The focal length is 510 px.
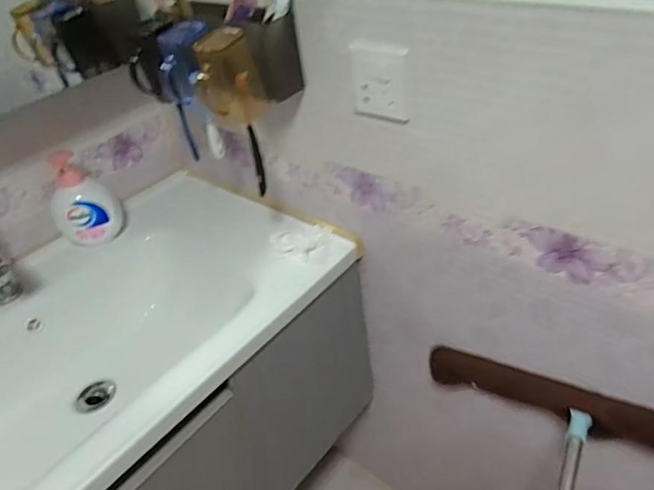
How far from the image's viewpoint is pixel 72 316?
2.872 feet

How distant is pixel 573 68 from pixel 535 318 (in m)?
0.342

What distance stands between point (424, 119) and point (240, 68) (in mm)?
248

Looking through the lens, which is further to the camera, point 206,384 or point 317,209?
point 317,209

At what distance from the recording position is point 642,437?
64.5cm

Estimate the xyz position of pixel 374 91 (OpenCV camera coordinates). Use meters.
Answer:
(0.061, -0.197, 0.658)

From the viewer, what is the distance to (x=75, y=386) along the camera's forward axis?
2.807 feet

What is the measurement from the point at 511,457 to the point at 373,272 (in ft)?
1.425

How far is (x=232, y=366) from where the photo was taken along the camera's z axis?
0.713 meters

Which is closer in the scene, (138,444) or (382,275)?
(138,444)

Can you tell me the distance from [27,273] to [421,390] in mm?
712

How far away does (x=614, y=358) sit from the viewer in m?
0.638

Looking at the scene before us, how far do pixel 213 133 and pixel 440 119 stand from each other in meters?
0.350

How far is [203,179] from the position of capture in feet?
3.424

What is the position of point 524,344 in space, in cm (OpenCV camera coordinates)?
(28.8, 14.5, 73.5)

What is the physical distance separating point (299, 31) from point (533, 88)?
1.067 ft

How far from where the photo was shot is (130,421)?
64.3 cm

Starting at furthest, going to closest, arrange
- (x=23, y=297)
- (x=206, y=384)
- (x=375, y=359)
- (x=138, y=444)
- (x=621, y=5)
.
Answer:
(x=375, y=359) → (x=23, y=297) → (x=206, y=384) → (x=138, y=444) → (x=621, y=5)

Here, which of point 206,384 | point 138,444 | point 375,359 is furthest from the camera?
point 375,359

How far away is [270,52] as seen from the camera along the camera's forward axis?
2.174ft

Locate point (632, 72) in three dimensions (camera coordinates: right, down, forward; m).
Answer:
(0.282, -0.159, 0.462)

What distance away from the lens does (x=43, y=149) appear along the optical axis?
87.5 centimetres
